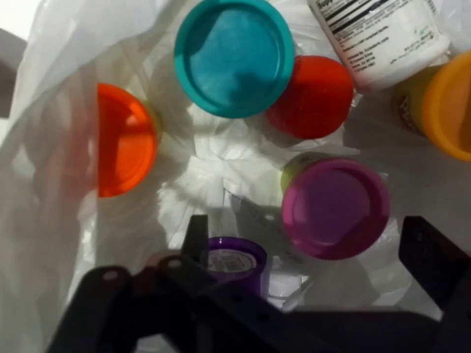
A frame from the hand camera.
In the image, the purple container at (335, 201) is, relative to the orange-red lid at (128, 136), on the right.
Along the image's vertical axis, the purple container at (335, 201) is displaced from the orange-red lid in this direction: down.
